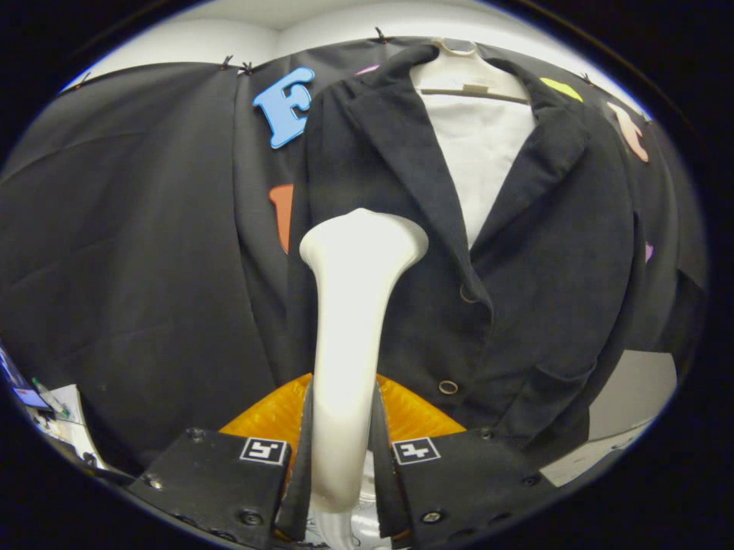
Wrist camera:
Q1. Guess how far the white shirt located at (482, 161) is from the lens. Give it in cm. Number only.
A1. 19.2

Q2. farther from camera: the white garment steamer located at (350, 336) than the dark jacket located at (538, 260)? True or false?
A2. False

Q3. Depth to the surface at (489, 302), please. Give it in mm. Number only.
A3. 200

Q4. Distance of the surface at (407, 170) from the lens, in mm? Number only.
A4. 200

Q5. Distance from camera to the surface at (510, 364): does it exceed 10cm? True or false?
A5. True

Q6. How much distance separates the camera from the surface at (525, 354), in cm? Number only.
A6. 20.7

